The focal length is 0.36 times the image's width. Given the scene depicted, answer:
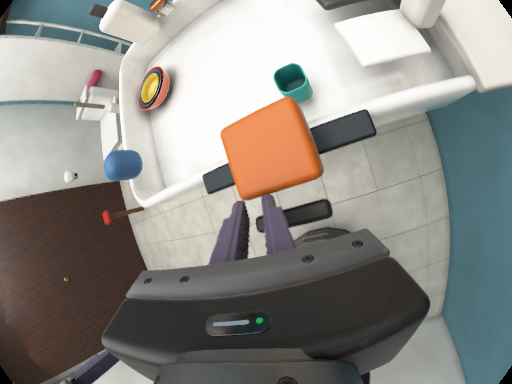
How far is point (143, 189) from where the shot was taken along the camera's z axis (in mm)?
463

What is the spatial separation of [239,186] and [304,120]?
0.307 feet

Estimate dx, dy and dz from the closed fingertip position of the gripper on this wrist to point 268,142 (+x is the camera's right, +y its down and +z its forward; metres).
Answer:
(0.012, -0.063, -0.014)

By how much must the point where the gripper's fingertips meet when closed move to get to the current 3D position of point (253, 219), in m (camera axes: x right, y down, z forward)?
(-0.017, 0.173, 1.094)

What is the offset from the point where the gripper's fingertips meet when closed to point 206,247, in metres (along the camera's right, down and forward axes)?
(-0.426, 0.461, 1.335)

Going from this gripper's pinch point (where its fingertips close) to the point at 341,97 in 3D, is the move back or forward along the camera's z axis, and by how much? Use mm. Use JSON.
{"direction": "forward", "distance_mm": 117}

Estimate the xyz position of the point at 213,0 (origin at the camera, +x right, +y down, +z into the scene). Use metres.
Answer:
(-0.132, -0.594, 0.347)

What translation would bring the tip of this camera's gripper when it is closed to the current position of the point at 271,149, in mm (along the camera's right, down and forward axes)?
(15, -56, -14)

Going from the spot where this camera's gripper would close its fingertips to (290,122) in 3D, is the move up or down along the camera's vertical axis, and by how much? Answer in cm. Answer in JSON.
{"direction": "up", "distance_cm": 8.0}

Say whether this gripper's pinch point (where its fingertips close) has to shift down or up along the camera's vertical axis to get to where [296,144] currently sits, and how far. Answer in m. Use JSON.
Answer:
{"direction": "up", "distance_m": 0.059}

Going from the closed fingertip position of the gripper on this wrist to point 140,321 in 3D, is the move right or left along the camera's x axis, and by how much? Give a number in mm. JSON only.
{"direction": "left", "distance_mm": 40}

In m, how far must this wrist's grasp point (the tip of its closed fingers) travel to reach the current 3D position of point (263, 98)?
0.286

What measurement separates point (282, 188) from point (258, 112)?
78mm

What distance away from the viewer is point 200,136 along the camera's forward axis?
45.4 cm

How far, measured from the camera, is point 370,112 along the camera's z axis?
0.193 meters

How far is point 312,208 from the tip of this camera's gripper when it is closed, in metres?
0.056

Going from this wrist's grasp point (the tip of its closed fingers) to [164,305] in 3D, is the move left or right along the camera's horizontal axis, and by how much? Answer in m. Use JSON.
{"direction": "left", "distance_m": 0.032}

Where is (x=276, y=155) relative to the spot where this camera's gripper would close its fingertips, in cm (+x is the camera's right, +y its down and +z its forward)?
(2.0, -5.0, -1.5)

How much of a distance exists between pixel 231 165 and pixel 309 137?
0.084 m

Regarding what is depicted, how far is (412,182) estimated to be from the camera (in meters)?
0.804
